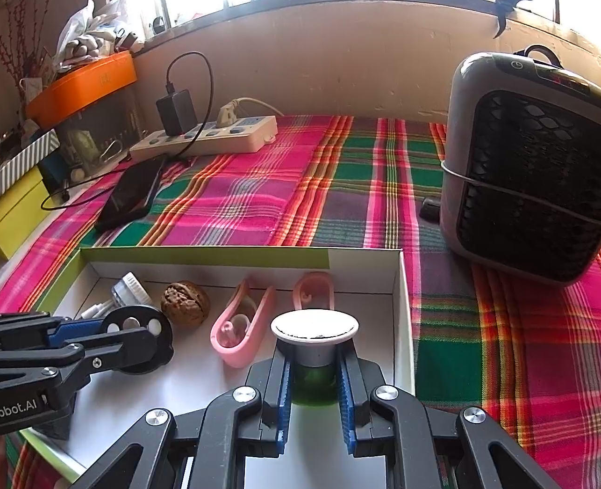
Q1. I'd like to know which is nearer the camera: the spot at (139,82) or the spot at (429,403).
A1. Of the spot at (139,82) and the spot at (429,403), the one in front from the camera's view is the spot at (429,403).

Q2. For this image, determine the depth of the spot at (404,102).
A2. Looking through the camera, the spot at (404,102) is about 0.396m away.

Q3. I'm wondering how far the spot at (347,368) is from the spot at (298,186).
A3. Going straight from the spot at (298,186) to the spot at (347,368) covers 0.203m.

